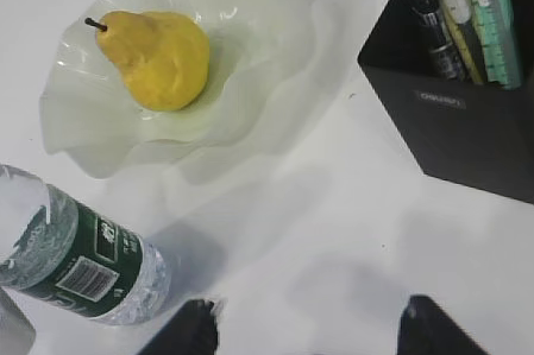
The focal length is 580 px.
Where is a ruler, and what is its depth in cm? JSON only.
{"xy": [492, 2], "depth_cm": 25.4}
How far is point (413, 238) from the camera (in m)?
0.316
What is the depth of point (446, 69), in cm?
27.3
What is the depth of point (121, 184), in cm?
45.4
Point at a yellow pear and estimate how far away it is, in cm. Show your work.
Pixel: (156, 59)
Endpoints: (111, 61), (209, 61)
Apparent span = 209 - 111 = 98 px
Real span ~ 7.0 cm
Distance from the camera = focal length * real span / apparent span = 580 * 7.0 / 98 = 41.4 cm
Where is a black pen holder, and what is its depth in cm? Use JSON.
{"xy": [507, 119], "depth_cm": 22.8}
